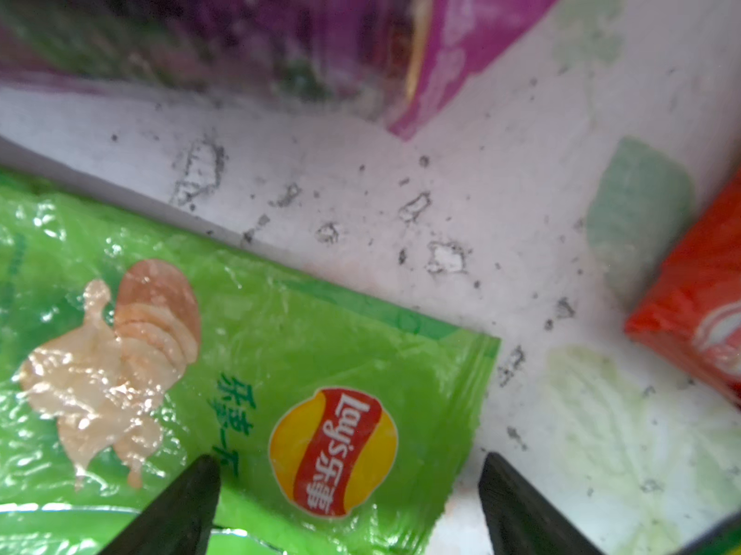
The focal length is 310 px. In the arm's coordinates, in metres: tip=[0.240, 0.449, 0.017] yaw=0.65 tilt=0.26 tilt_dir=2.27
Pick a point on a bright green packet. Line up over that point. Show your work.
Bright green packet: at (13, 243)
Spot straight below the gripper: (345, 472)
Offset right in the image ≈ -0.082 m
Offset up in the image ≈ 0.064 m
Image right, in the arm's axes = (cos(yaw), sin(yaw)) = (cos(0.65), sin(0.65)) = (0.796, 0.605)
Image up, in the arm's axes = (-sin(yaw), cos(yaw)) = (-0.605, 0.796)
Move = offset right × image right + offset up × image up = -0.082 × (0.796, 0.605) + 0.064 × (-0.605, 0.796) = (-0.104, 0.001) m
Target = tip + move = (0.240, 0.449) + (-0.104, 0.001) = (0.136, 0.450) m
Distance to move = √((-0.104)² + 0.001²) = 0.104 m
Lined up before the move (within 0.02 m)? 0.104 ≥ 0.02, so no
